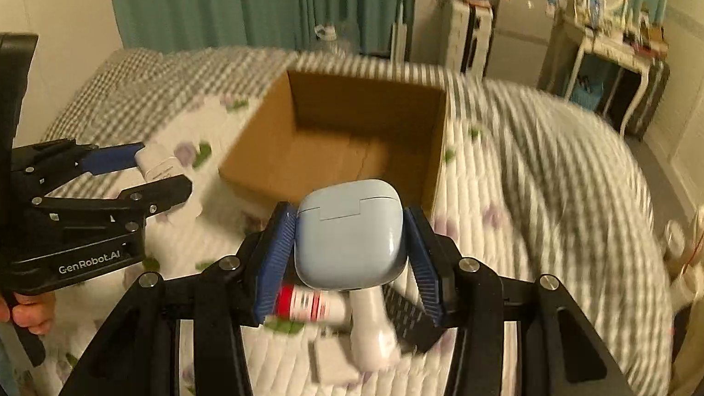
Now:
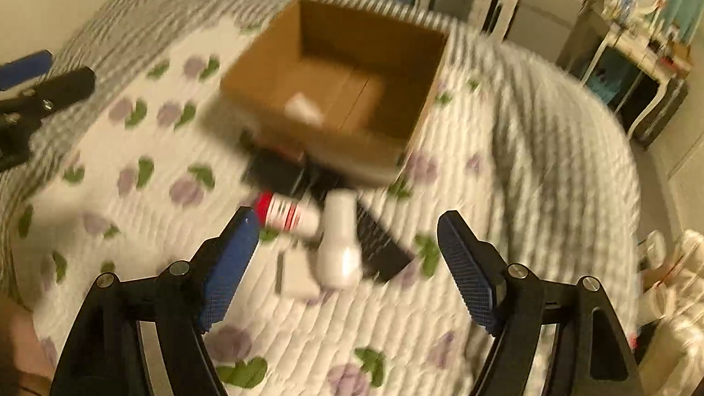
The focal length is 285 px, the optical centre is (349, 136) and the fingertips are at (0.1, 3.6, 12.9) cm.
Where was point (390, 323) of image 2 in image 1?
[435, 390]
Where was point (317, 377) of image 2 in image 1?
out of view
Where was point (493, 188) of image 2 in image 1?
[514, 237]
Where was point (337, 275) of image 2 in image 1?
[375, 357]
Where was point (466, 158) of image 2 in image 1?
[482, 212]
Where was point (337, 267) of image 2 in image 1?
[373, 350]
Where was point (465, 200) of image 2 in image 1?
[489, 255]
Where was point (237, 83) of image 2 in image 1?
[235, 169]
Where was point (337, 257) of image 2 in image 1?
[371, 339]
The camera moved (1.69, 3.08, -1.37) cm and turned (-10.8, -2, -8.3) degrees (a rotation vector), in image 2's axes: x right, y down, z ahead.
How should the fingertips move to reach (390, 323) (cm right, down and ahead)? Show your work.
Match in image 1: (435, 390)
Lens distortion: too large to triangulate
Estimated depth ≈ 23.8 cm
Right of the camera ≈ 4.1 cm
Down from the camera ≈ 18.7 cm
From the fingertips = (right, down, depth) - fingertips = (4.1, 18.7, 23.8) - (0.1, 3.6, 12.9) = (4.0, 15.1, 10.9) cm
Between the fingers? no
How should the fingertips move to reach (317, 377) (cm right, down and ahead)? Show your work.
Match in image 1: out of view, so can't triangulate
Estimated depth ≈ 19.8 cm
Right of the camera ≈ -3.0 cm
Down from the camera ≈ 23.2 cm
From the fingertips = (right, down, depth) - fingertips = (-3.0, 23.2, 19.8) - (0.1, 3.6, 12.9) = (-3.1, 19.6, 6.9) cm
Between the fingers? no
